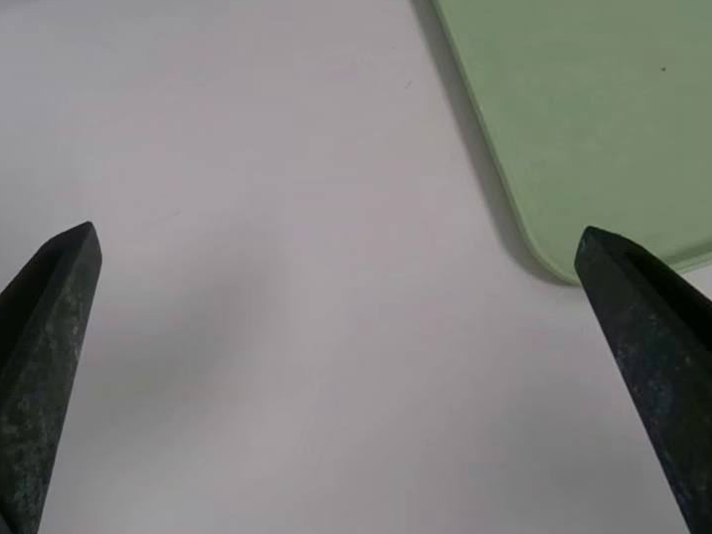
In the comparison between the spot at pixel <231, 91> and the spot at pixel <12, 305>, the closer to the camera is the spot at pixel <12, 305>.
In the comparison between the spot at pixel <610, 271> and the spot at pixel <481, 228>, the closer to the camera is the spot at pixel <610, 271>.
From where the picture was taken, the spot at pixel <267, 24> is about 0.31 metres away.
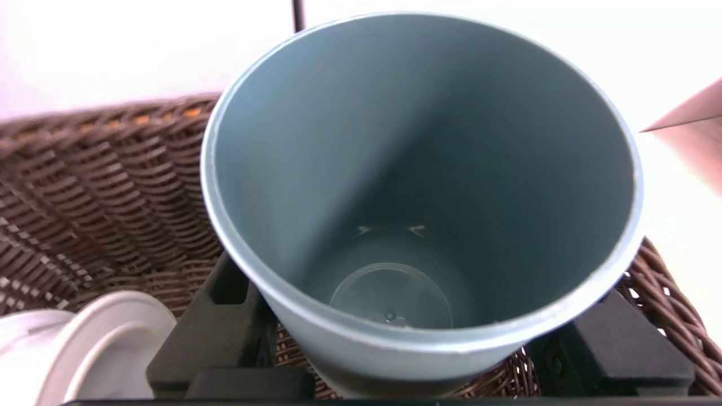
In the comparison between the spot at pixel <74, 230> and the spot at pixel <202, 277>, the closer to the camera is the spot at pixel <74, 230>.
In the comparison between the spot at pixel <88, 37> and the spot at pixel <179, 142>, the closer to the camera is the spot at pixel <88, 37>.
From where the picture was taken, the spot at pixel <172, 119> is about 0.15 metres away.
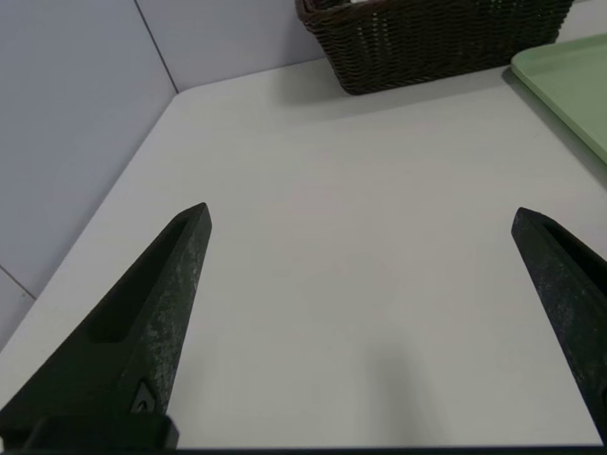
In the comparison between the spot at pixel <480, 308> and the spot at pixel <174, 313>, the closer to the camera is the spot at pixel <174, 313>.
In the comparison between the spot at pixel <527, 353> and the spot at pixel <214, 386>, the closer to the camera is the spot at pixel <527, 353>.
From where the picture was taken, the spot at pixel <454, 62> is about 0.43 metres away.
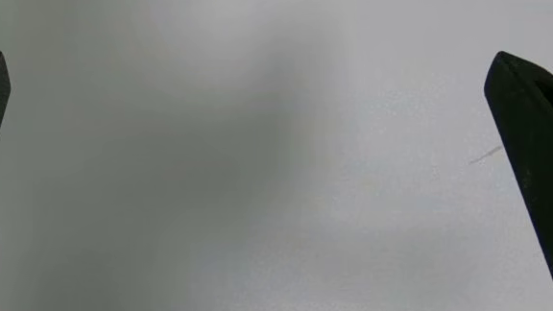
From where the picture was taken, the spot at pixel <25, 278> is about 0.23 metres away.
